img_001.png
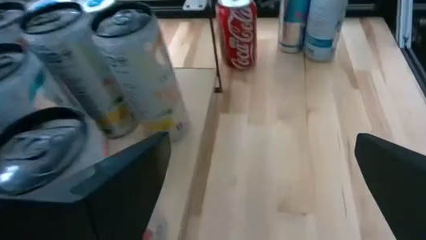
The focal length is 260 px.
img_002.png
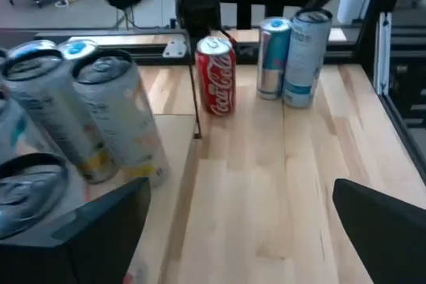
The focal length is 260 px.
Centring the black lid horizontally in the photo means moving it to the right.
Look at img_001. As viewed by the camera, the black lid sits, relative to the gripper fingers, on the left.
